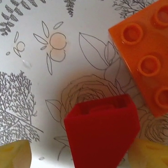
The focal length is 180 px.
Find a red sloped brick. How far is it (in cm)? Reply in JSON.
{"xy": [101, 136], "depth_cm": 7.5}
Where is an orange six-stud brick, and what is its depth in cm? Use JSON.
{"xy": [166, 53], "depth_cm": 7.9}
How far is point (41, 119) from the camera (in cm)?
11.4
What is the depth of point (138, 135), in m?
0.105
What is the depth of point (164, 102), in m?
0.080
